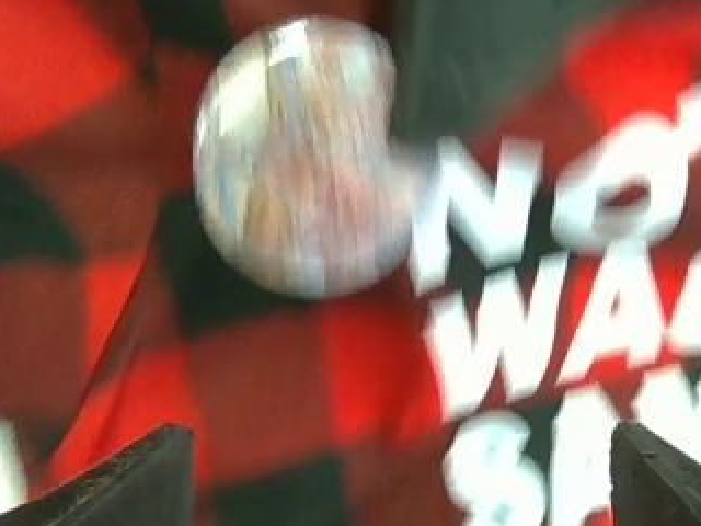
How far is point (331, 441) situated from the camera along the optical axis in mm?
220

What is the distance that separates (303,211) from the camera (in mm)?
153

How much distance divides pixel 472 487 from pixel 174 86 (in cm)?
12.4

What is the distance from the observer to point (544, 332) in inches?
8.83

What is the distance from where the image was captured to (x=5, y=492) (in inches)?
8.50

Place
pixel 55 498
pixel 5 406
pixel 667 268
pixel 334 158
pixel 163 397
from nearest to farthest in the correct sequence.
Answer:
pixel 55 498
pixel 334 158
pixel 5 406
pixel 163 397
pixel 667 268

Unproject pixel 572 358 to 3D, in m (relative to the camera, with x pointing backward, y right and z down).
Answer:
(-0.228, 0.060, 0.026)

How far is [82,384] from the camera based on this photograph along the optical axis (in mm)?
201

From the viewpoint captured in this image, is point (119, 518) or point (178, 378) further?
point (178, 378)

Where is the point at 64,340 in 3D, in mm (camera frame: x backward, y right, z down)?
(-198, -64, 18)

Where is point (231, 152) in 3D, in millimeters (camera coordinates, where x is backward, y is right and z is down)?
(-150, -20, -18)

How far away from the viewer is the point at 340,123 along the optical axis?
14.8 cm

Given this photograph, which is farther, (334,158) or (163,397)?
(163,397)

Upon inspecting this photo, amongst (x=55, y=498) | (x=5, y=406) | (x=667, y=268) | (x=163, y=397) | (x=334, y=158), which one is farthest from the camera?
(x=667, y=268)

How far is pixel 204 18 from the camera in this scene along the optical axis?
0.687 ft

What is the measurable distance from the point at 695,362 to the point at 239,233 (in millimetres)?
151

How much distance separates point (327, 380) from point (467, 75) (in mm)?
104

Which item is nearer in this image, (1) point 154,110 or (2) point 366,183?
(2) point 366,183

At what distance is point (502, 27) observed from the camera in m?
0.141

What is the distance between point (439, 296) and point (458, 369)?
0.020 m

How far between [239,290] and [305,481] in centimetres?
5.1

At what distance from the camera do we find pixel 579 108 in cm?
21.9

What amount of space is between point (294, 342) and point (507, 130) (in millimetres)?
76
